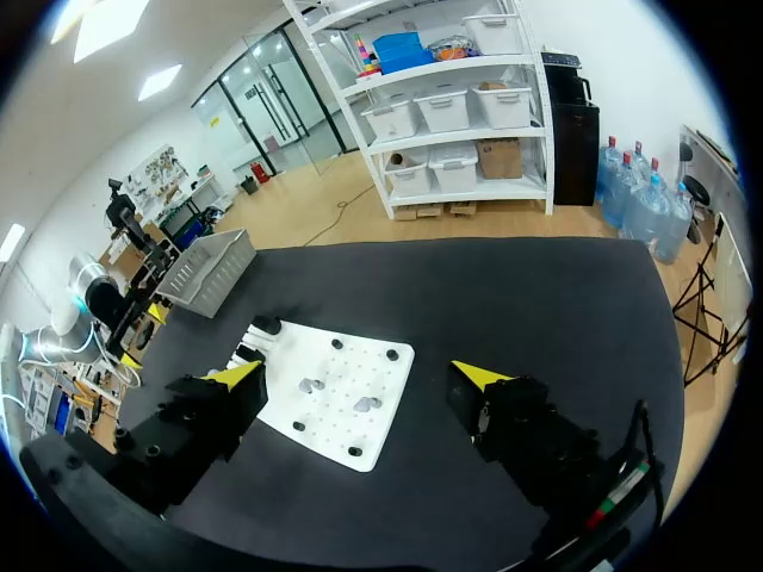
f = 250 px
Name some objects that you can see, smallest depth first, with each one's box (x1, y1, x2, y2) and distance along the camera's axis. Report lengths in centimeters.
- white perforated board: [242, 322, 415, 472], 27.8 cm
- gray plastic basket: [157, 229, 256, 318], 67.6 cm
- white storage bin: [472, 83, 531, 129], 89.3 cm
- white storage bin: [414, 85, 470, 133], 107.7 cm
- white metal shelf: [368, 118, 546, 155], 108.5 cm
- white storage bin: [361, 94, 420, 139], 124.1 cm
- white metal shelf: [390, 170, 547, 207], 128.9 cm
- brown cardboard box: [478, 138, 523, 179], 130.8 cm
- white storage bin: [429, 142, 478, 193], 133.2 cm
- white storage bin: [385, 151, 432, 197], 153.5 cm
- red fire extinguisher: [250, 162, 269, 184], 389.4 cm

